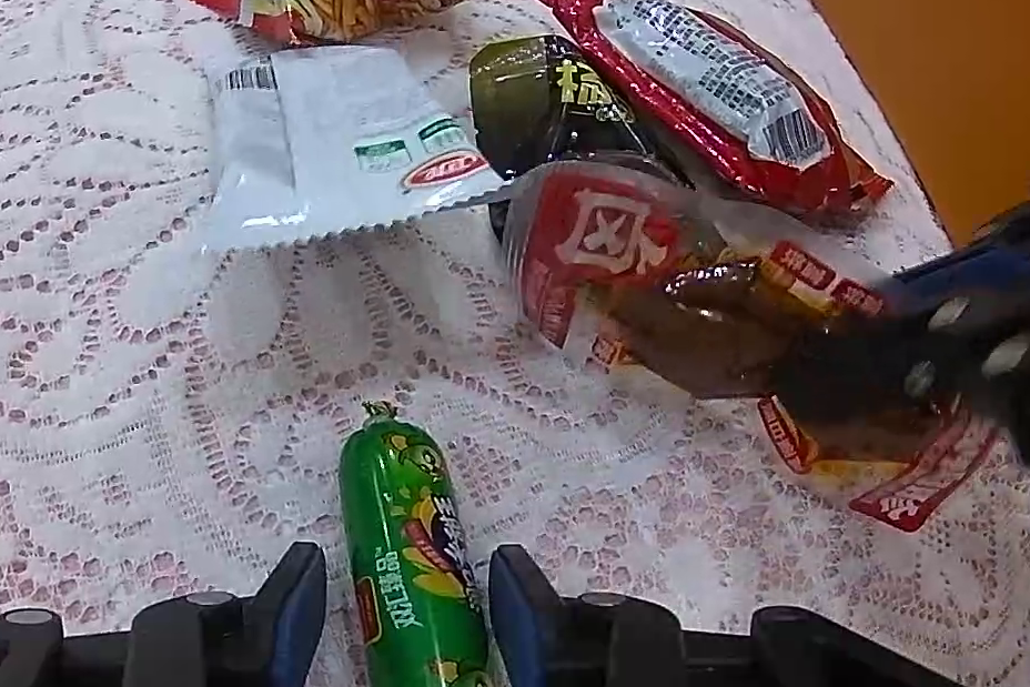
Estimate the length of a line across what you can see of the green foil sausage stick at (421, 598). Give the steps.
Physical span ~ 2.1 cm
Edges: (359, 609), (474, 589)
Span in the image = sqrt((474 - 359)**2 + (609 - 589)**2) = 117 px
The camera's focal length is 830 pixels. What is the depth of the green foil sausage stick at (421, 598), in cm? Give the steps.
Distance from the camera = focal length * physical span / span in the image = 830 * 2.1 / 117 = 14.9 cm
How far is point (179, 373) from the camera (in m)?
0.19
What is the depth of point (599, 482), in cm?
18.8
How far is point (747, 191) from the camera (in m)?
0.21
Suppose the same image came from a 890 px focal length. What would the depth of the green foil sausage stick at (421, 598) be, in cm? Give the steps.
Distance from the camera = focal length * physical span / span in the image = 890 * 2.1 / 117 = 16.0 cm
